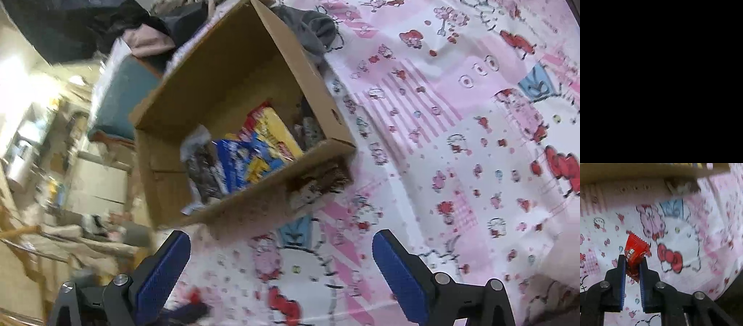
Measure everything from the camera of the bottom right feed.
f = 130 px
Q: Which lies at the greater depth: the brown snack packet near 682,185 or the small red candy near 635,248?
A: the brown snack packet
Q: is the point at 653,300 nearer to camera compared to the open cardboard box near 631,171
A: yes
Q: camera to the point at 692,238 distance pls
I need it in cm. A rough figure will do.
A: approximately 24 centimeters
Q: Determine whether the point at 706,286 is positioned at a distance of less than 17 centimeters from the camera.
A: no
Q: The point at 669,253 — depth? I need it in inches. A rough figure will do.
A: approximately 8 inches
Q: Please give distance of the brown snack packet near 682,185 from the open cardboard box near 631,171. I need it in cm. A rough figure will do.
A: approximately 12 centimeters
